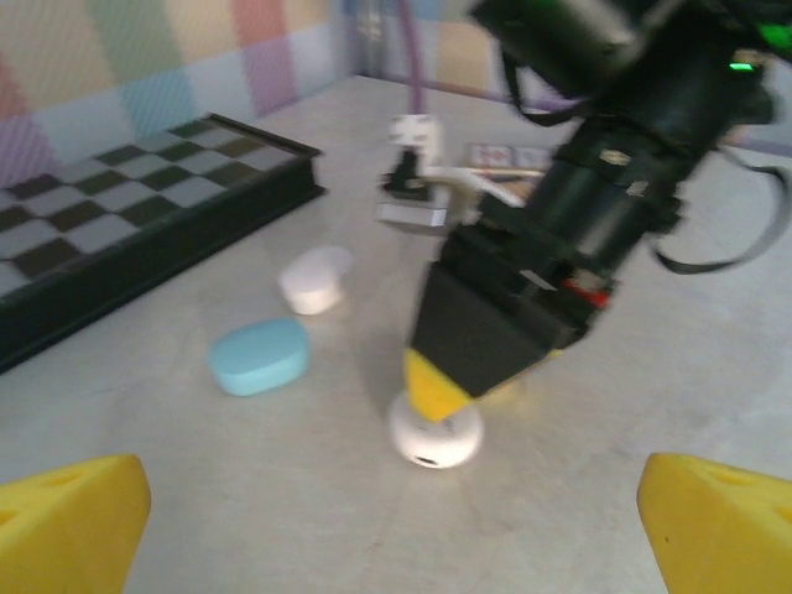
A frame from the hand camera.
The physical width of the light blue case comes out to 2.2 inches.
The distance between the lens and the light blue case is 11.2 inches.
